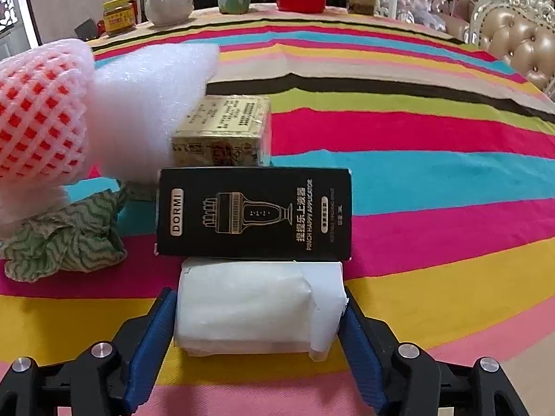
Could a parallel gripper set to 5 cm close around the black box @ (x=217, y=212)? yep
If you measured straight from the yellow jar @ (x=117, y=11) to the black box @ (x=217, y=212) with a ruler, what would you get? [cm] Just about 80.4 cm.
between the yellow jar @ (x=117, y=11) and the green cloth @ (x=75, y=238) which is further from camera I think the yellow jar.
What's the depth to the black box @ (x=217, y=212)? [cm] Looks like 12.1 cm.
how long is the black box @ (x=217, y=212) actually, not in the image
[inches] About 3.3 in.
